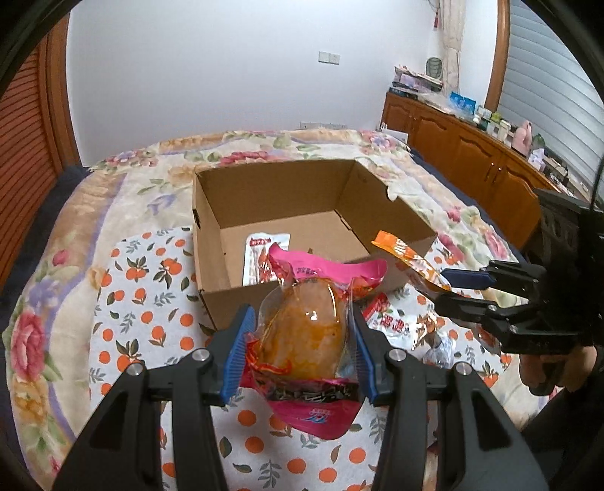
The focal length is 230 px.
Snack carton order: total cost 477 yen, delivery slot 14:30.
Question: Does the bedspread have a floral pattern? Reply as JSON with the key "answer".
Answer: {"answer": "yes"}

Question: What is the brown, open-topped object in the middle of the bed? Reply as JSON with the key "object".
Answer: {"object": "cardboard box"}

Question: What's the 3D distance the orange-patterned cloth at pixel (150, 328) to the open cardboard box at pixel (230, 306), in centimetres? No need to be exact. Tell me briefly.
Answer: 17 centimetres

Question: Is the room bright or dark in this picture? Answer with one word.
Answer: Bright

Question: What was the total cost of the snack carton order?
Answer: 477 yen

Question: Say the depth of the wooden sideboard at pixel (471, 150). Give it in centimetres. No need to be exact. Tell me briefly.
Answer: Roughly 106 centimetres from the viewpoint.

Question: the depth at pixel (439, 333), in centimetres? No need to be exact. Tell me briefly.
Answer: Close to 30 centimetres.

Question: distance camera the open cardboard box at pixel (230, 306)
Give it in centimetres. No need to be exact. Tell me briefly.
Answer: About 21 centimetres from the camera.

